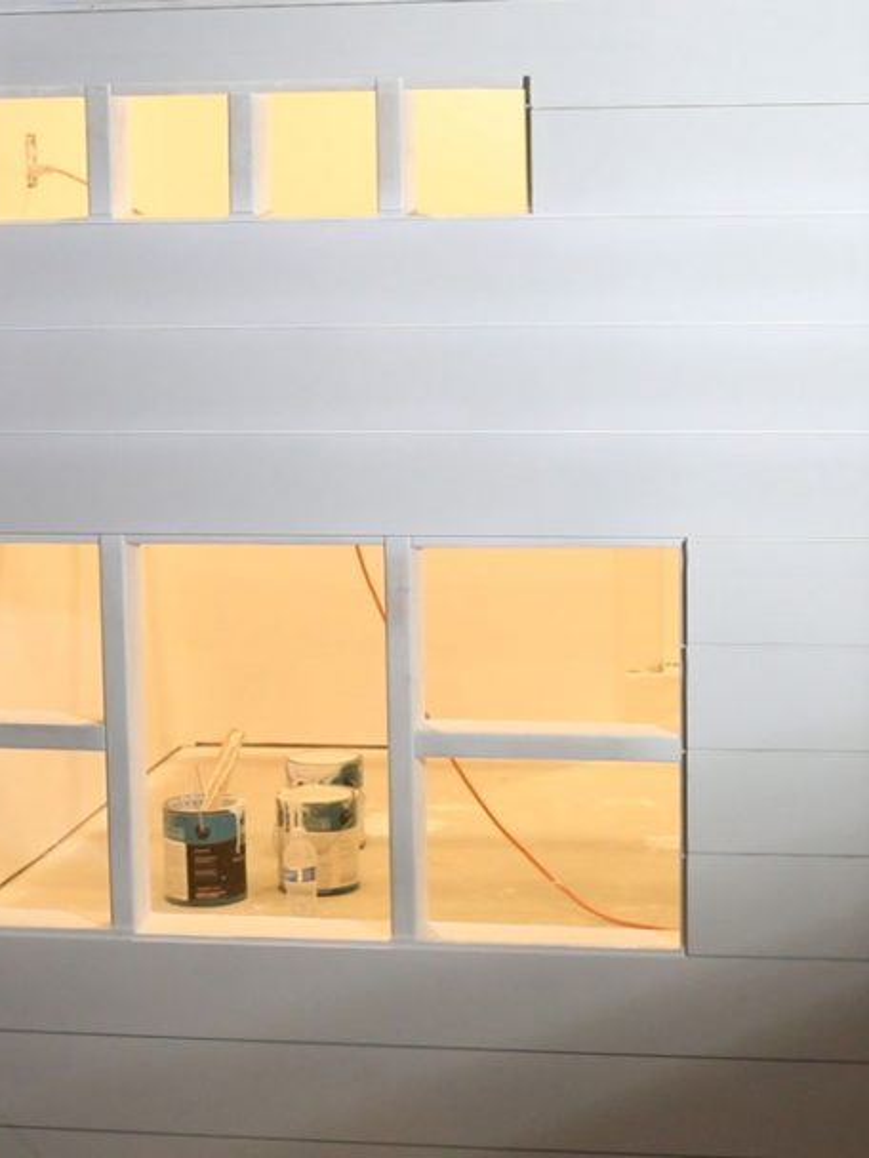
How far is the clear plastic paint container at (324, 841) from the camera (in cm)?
308.4
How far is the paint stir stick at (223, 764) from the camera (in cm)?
360.9
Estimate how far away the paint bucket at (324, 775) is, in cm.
336.7
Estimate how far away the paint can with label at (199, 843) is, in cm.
294.5
